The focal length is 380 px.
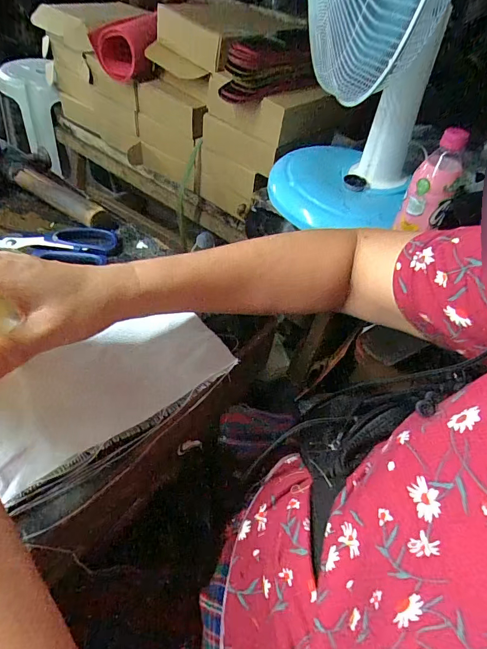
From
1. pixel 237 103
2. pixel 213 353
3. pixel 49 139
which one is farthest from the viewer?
pixel 49 139

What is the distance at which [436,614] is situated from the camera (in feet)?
0.574

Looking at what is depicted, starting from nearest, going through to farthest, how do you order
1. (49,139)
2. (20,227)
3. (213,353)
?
(213,353), (20,227), (49,139)

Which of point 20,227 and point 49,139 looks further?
point 49,139

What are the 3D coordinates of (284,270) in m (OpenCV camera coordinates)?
(0.034, -0.045, 0.319)

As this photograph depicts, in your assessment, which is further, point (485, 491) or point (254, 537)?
point (254, 537)

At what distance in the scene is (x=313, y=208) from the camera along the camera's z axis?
0.654m

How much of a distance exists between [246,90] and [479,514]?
0.763m

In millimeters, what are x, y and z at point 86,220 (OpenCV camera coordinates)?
(-180, -120, 436)

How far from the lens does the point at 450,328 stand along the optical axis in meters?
0.273

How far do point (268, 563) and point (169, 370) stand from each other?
168 mm

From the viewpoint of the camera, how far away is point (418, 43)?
0.393 meters

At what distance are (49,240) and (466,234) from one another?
1.329 ft

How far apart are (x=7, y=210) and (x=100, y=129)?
0.923m

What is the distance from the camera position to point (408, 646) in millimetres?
168

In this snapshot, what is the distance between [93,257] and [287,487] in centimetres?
30.2

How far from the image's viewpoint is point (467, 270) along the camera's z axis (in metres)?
0.249

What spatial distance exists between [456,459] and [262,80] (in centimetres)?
73.8

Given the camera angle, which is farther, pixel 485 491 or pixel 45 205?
pixel 45 205

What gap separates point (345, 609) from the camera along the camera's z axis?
22.6 cm

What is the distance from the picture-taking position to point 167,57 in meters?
0.870

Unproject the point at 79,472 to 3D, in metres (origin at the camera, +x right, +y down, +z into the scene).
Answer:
(-0.113, 0.102, 0.263)

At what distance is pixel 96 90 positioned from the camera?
1078 mm
